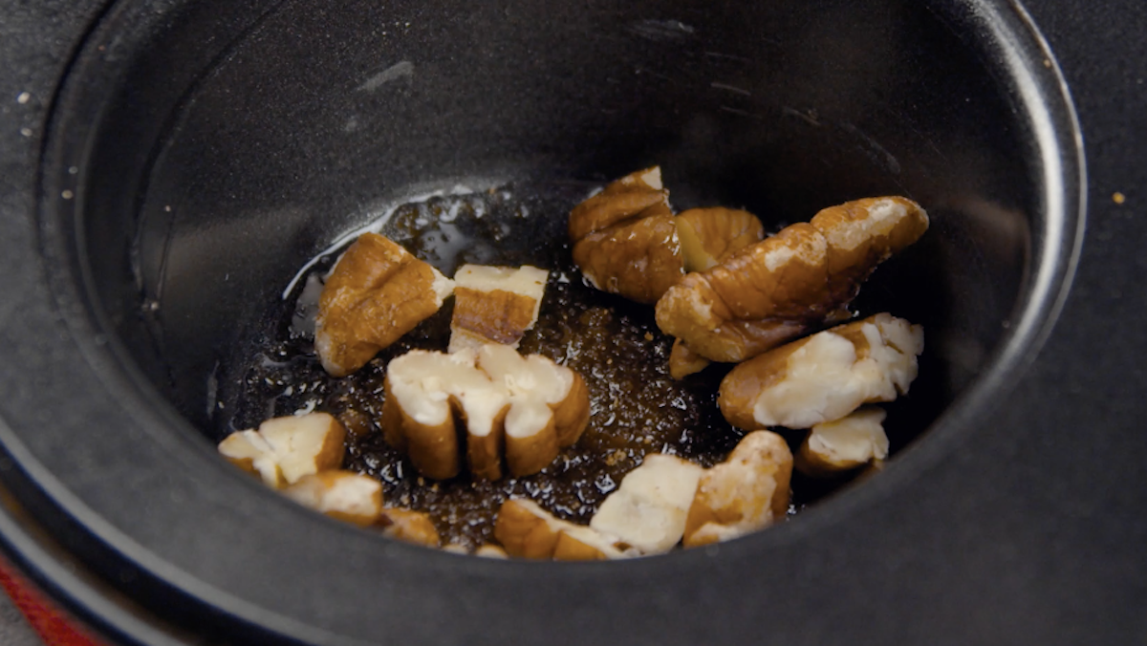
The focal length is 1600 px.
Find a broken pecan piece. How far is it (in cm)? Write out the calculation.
Location: (787, 280)
Edges: (672, 335), (922, 211)
Size in pixels = sqrt((922 - 672)**2 + (335 - 211)**2) = 279 px
Real size ~ 2.5 cm
Distance = focal length * real size / size in pixels = 1600 * 2.5 / 279 = 14.3 cm
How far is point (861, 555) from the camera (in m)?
0.114
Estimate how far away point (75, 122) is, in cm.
13.1
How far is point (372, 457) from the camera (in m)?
0.144
